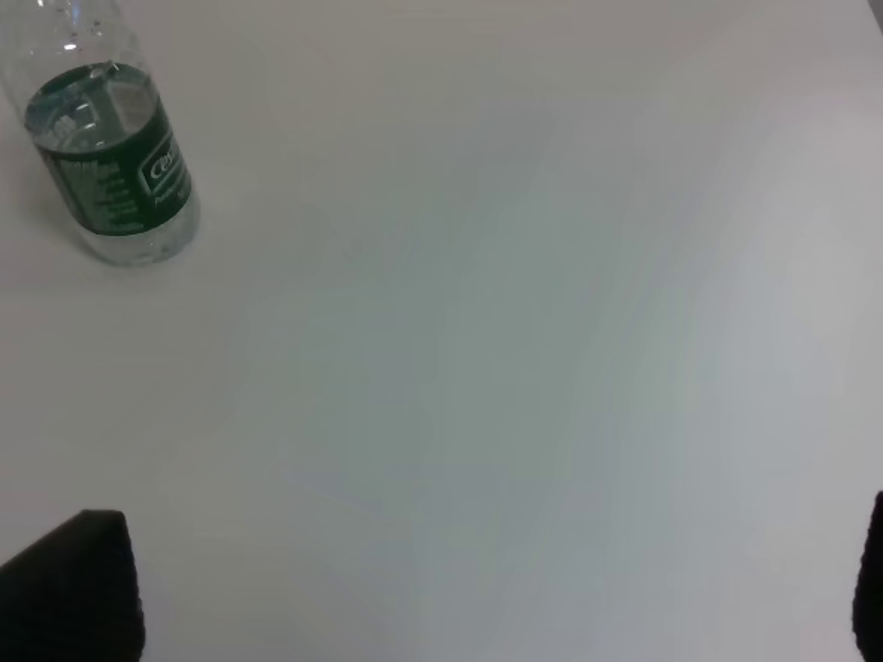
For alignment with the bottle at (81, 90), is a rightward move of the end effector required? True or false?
False
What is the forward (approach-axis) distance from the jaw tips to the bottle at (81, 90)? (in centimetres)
About 28.9 centimetres
